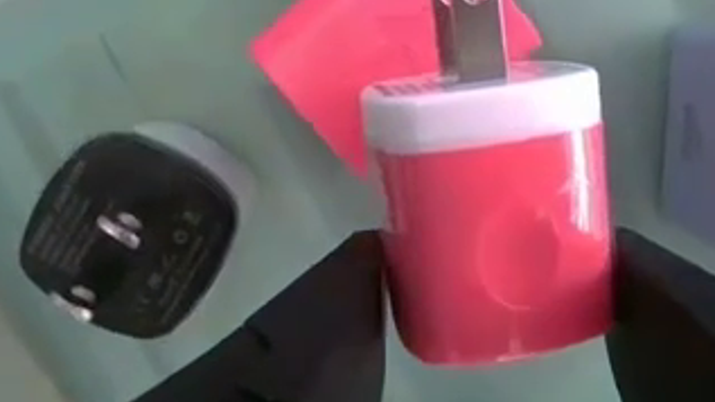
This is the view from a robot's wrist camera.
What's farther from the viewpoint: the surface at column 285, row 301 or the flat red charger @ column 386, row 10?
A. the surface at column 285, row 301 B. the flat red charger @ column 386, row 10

B.

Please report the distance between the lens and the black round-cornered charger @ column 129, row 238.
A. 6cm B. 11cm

B.

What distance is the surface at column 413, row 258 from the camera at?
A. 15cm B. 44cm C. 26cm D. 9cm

D.

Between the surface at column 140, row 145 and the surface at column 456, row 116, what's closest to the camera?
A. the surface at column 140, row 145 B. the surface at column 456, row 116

B.

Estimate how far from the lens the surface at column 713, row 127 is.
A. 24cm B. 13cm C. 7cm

B.

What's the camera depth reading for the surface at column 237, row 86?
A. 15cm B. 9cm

A.

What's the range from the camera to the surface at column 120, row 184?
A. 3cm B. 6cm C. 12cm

C.

